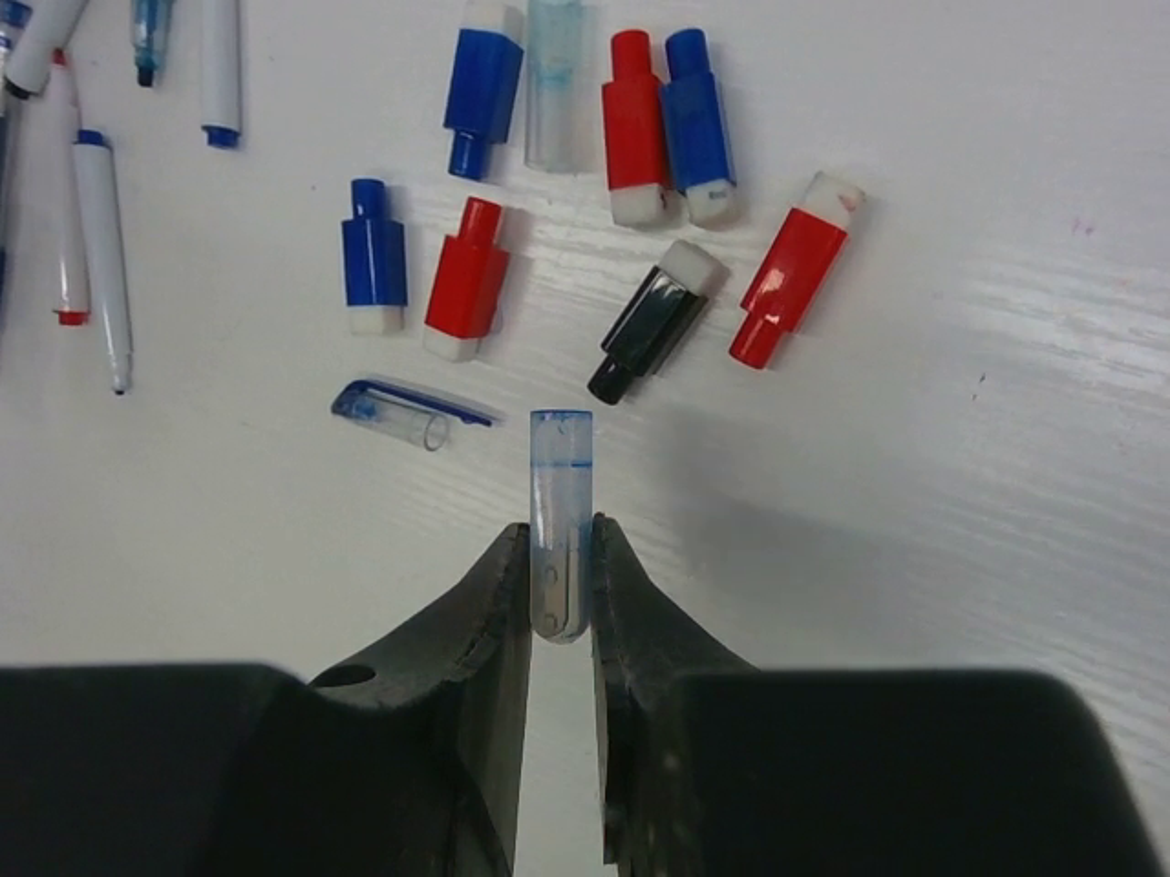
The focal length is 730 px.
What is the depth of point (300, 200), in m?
0.206
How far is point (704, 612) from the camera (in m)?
0.178
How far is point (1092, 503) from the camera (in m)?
0.143
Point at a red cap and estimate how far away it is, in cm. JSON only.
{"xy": [472, 265], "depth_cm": 17.5}
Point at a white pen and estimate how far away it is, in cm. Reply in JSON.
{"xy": [92, 150], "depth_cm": 22.7}
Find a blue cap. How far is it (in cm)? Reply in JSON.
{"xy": [372, 236], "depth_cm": 18.7}
